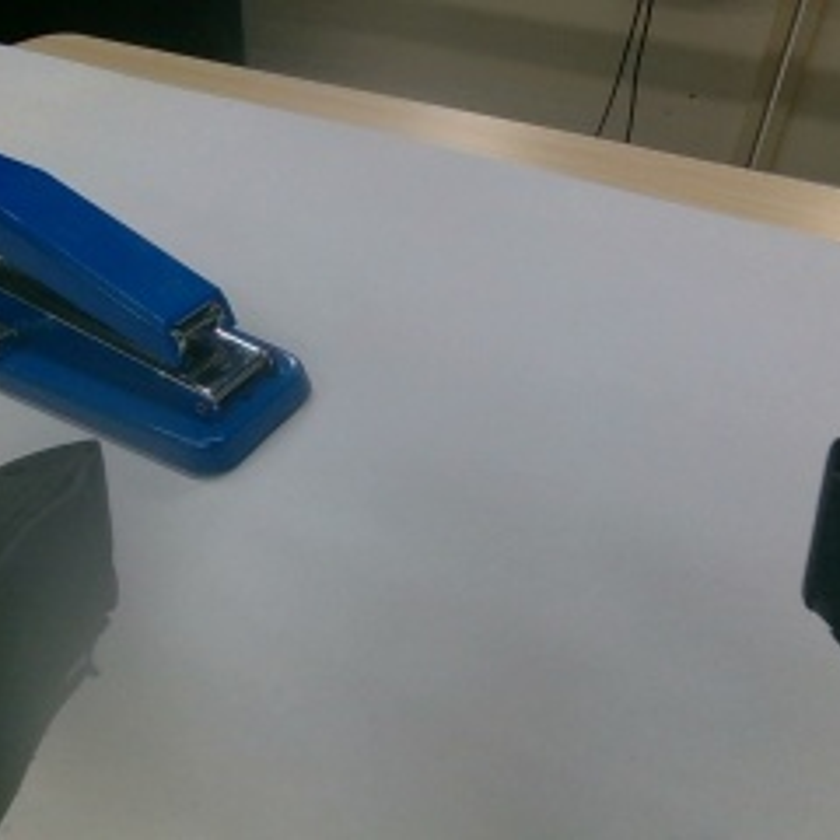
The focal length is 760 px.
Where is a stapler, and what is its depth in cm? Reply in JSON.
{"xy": [75, 316], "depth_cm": 22.6}
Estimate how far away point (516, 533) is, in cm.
19.2
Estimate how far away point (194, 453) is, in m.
0.205
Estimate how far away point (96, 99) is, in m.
0.427
